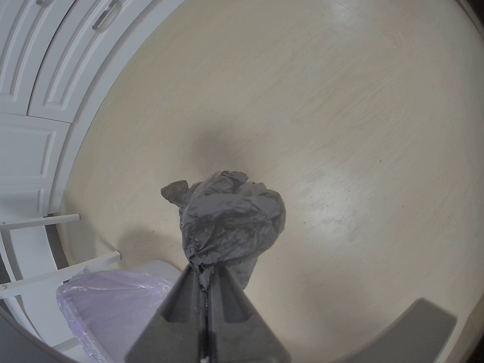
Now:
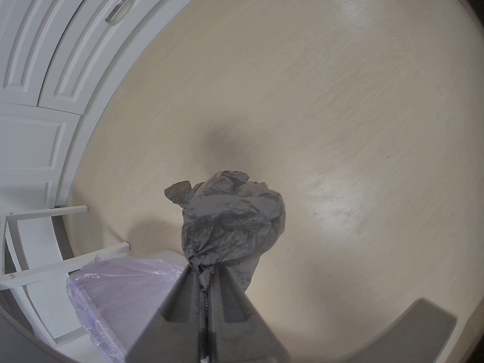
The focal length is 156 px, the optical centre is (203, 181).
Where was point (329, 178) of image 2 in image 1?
[319, 185]
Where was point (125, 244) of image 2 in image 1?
[117, 253]
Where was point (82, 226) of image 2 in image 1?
[75, 234]
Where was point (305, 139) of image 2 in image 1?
[293, 145]
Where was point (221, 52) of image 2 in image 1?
[207, 57]
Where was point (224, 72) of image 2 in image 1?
[210, 79]
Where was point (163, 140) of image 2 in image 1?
[151, 148]
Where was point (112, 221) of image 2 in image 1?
[103, 229]
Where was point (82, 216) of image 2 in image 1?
[75, 225]
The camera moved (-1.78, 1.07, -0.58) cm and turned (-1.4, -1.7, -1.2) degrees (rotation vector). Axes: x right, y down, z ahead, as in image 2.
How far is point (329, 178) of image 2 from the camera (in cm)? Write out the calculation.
Match in image 1: (319, 185)
Lens distortion: too large to triangulate
Estimated depth ≈ 21.1 cm
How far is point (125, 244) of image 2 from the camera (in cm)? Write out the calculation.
Match in image 1: (117, 253)
Lens distortion: too large to triangulate
Estimated depth ≈ 47.1 cm
